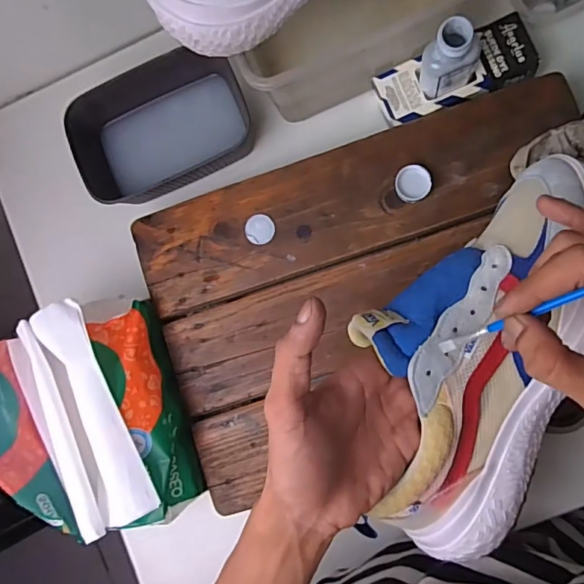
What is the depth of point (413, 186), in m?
0.424
